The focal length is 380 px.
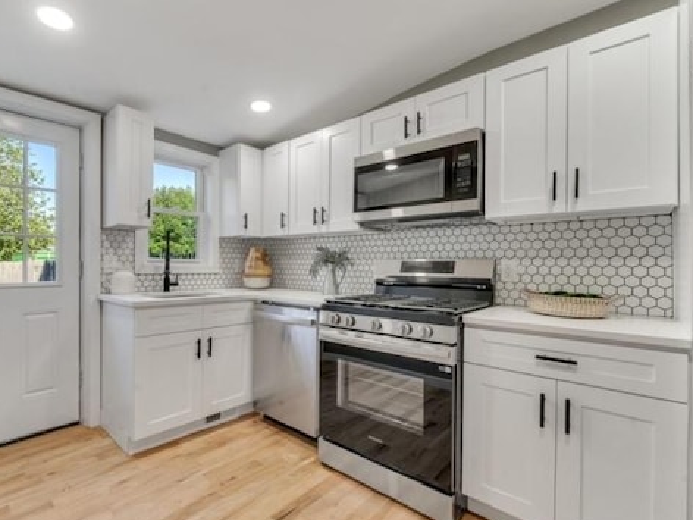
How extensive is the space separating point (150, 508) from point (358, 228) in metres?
1.97

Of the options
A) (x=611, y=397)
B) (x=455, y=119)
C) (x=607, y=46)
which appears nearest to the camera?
(x=611, y=397)

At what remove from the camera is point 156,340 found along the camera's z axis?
2.27 metres

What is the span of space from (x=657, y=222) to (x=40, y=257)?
3534 mm

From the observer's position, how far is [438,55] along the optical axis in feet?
7.71

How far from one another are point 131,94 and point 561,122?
2493 millimetres

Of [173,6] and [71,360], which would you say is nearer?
[173,6]

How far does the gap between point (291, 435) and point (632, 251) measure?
7.29ft

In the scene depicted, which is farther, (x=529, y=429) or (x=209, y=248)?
(x=209, y=248)

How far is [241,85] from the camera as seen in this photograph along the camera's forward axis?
2454 millimetres

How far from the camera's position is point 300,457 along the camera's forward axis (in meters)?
2.28

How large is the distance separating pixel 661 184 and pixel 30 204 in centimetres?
342

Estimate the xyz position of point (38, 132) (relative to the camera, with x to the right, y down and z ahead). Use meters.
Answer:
(-2.06, -0.85, 2.38)

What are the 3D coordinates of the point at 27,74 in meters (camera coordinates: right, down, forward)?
(-1.85, -1.07, 2.06)

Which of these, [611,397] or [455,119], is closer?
[611,397]

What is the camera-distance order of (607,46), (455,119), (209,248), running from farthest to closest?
(209,248), (455,119), (607,46)

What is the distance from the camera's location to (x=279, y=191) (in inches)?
123

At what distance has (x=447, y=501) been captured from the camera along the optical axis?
1.75 metres

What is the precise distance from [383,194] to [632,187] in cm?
120

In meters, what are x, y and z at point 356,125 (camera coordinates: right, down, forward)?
(0.05, -0.90, 2.61)

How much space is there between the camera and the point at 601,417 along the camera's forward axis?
151 cm

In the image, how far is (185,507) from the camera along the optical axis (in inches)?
68.8

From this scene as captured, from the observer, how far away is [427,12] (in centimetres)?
197
